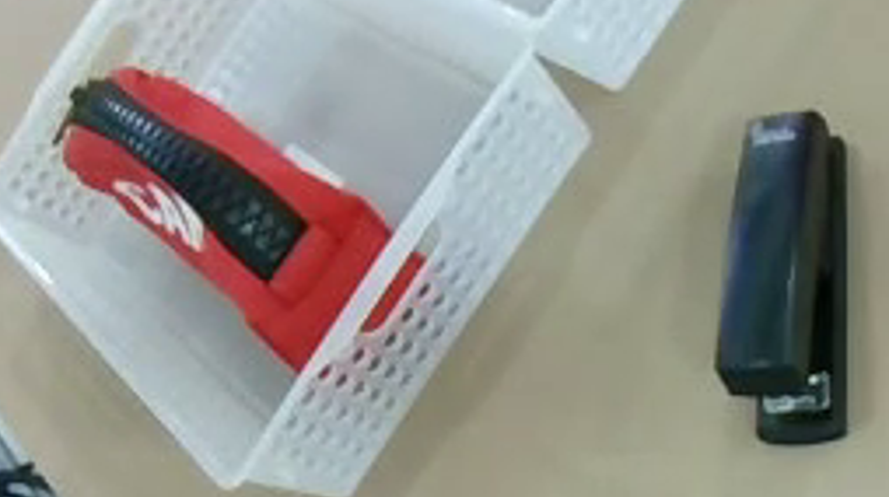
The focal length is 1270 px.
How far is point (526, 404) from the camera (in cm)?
51.0
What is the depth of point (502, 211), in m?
0.519
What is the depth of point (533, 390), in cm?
51.2
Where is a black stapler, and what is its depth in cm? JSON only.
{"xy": [785, 320], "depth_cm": 41.2}
